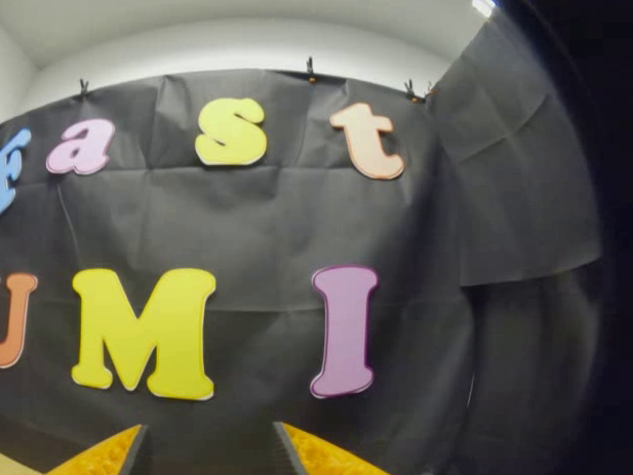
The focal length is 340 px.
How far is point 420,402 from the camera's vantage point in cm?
69.7

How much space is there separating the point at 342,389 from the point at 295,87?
89.5cm

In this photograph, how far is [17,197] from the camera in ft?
2.258

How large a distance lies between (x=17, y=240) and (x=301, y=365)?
83.3cm

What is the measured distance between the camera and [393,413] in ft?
2.212

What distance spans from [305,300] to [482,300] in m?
0.509

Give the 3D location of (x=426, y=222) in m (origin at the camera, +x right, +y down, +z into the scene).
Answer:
(0.286, -0.056, 0.848)

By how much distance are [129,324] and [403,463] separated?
768 mm

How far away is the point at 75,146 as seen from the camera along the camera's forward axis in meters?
0.737

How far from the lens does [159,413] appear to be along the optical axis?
1.876 ft

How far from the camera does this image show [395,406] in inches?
26.85

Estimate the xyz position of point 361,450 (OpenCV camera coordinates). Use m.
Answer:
(0.146, 0.527, 0.629)

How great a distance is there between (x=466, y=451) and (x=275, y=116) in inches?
45.13

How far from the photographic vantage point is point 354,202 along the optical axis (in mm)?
806

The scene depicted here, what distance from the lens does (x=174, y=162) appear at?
0.759 m

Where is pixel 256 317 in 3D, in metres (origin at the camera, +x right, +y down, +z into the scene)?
(-0.119, 0.184, 0.665)

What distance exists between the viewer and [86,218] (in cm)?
68.0

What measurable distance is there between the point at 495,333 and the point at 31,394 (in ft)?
4.053
